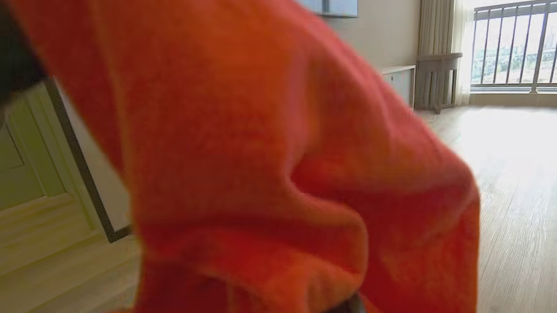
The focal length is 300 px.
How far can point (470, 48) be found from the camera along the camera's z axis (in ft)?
9.928

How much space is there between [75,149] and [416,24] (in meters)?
3.211

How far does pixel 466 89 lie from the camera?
10.048ft

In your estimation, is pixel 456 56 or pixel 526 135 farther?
pixel 456 56

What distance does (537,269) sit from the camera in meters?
0.802

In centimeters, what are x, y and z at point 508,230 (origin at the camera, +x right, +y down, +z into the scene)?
(82.6, 26.4, 99.8)

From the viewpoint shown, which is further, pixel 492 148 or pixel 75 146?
pixel 492 148

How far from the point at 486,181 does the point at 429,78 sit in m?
1.951

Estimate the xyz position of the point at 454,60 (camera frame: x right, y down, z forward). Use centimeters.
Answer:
(171.5, -94.1, 287.3)

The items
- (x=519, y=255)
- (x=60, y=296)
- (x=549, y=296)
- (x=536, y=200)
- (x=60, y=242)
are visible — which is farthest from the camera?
(x=60, y=242)

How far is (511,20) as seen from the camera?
285.3 cm

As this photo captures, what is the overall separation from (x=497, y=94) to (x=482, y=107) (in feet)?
0.640

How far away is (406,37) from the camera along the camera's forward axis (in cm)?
298.9

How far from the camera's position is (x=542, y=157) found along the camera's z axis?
157.7 centimetres

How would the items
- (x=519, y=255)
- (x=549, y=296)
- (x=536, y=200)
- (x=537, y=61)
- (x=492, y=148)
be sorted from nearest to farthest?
1. (x=549, y=296)
2. (x=519, y=255)
3. (x=536, y=200)
4. (x=492, y=148)
5. (x=537, y=61)

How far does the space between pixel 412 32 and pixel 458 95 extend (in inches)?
32.23

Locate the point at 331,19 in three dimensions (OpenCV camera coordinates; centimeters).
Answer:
(37.7, -96.1, 216.1)

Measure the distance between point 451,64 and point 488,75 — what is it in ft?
1.909

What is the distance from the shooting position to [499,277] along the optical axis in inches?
31.40

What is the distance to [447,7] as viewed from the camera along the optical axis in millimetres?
2871

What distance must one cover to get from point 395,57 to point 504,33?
1188 millimetres

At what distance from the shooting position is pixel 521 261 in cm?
84.1

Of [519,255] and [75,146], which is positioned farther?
[75,146]
